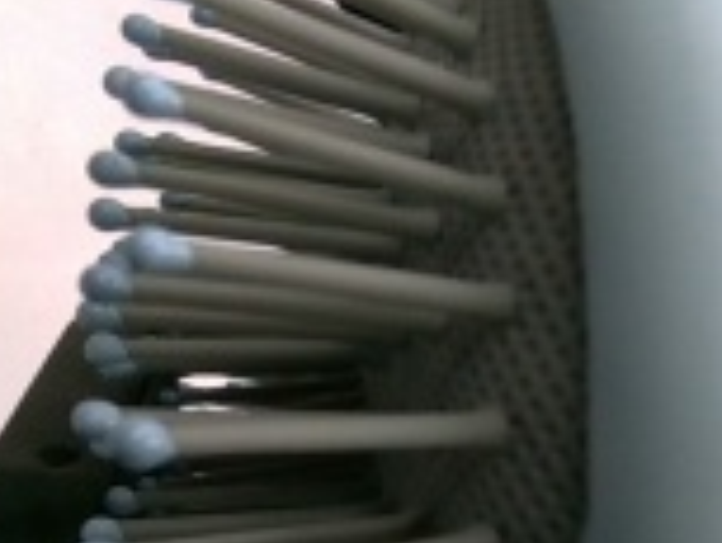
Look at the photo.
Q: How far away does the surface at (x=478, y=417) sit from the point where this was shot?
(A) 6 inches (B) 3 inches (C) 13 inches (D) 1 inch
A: B
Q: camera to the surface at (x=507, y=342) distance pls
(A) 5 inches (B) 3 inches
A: B
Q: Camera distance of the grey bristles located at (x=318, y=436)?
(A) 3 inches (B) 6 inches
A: A
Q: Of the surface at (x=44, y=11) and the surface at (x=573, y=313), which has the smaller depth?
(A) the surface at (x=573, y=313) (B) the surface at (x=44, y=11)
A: A
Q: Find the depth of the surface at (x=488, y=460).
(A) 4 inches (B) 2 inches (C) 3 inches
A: C
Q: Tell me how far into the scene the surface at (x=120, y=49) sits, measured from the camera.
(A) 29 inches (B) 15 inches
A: B
